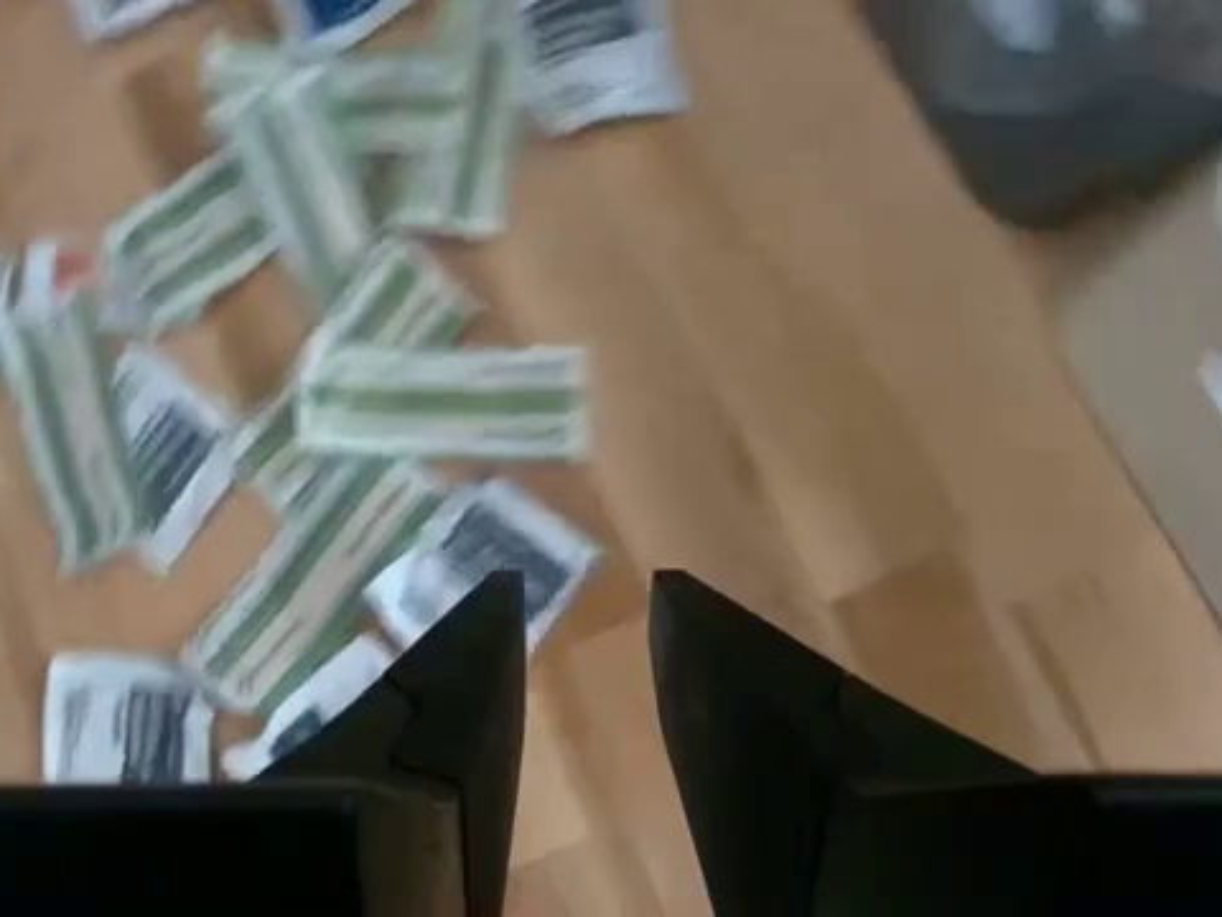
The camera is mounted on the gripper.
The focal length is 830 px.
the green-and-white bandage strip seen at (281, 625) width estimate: 0.033m
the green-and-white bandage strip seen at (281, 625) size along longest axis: 0.088m
